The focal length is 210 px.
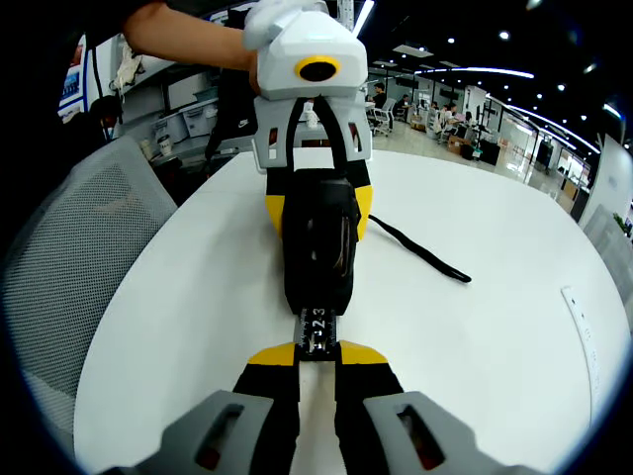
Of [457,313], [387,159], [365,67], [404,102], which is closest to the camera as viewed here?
[365,67]

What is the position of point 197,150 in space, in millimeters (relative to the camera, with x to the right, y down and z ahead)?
(-686, -525, 945)

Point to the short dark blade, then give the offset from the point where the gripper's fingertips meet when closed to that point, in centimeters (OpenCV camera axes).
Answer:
[316, 331], offset (-0.6, -0.7, -0.2)

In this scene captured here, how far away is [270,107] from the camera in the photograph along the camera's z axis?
13.6 centimetres

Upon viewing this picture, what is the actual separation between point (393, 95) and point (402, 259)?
600.9cm

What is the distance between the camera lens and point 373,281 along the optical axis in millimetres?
176

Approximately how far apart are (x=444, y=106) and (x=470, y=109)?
0.773m

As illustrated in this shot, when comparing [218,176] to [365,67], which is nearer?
[365,67]

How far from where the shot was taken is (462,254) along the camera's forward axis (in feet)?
0.654

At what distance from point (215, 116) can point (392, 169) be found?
1.160 meters

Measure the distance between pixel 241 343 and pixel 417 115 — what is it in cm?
591.0

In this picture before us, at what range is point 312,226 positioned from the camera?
4.70 inches

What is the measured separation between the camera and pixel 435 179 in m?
0.358

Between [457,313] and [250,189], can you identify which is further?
[250,189]

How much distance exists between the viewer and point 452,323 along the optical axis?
0.139 metres

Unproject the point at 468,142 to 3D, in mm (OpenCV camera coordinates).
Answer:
(3020, -2062, 3081)

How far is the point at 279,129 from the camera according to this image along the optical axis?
5.70 inches

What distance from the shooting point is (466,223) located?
0.247 m
